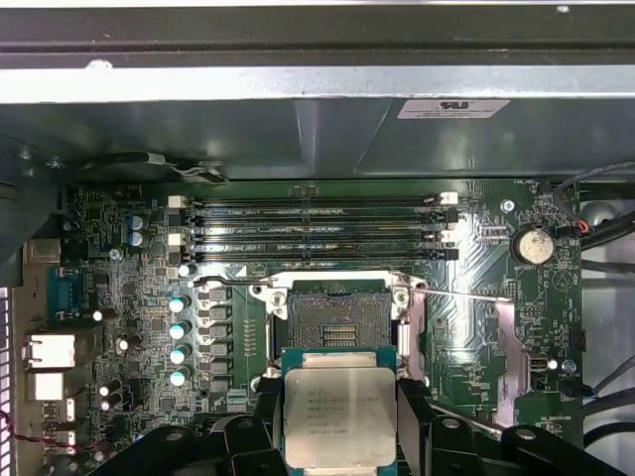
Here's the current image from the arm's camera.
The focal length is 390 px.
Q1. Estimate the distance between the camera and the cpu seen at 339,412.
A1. around 0.152 m

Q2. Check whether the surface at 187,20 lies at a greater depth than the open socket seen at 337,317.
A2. no

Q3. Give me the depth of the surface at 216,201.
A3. around 0.228 m

